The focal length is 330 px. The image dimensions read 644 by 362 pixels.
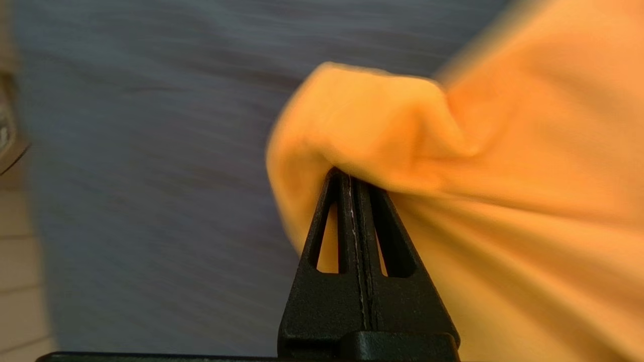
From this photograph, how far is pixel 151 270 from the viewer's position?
15.2cm

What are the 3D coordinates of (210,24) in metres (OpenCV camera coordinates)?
(-0.056, -0.080, 0.162)

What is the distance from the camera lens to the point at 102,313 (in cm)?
15.8

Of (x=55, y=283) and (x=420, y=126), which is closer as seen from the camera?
(x=420, y=126)

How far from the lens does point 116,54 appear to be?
0.580ft

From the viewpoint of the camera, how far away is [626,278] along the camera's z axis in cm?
9.8

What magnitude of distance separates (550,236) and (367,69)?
90mm

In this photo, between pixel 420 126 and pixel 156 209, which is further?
pixel 156 209

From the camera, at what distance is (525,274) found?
0.347 feet

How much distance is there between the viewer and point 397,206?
119 millimetres

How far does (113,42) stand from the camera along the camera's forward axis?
179 millimetres

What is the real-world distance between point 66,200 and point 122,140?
0.05 metres

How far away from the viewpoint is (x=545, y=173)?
0.11 meters

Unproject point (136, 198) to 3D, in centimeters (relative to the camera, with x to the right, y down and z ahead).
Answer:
(-9.2, 0.6, 15.9)

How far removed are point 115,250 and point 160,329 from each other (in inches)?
1.78

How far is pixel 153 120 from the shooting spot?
0.16m

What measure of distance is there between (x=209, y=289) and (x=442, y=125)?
0.382 ft

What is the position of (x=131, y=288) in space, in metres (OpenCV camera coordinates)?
(-0.092, 0.049, 0.154)

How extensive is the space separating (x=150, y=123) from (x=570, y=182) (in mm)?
178
